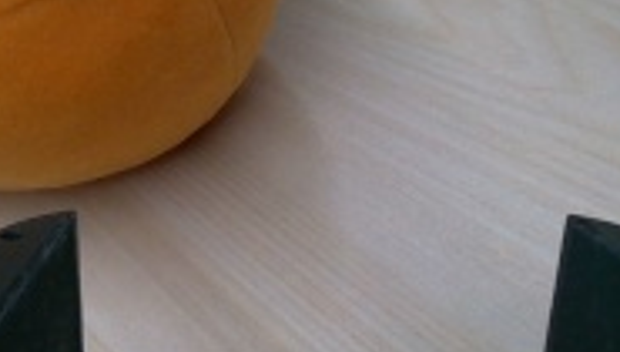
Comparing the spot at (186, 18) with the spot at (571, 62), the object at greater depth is the spot at (571, 62).
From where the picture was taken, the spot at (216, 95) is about 17.6 centimeters away.
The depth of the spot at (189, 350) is 16.2 centimeters.
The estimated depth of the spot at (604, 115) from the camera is 18.4 centimeters.
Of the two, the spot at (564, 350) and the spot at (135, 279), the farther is the spot at (135, 279).
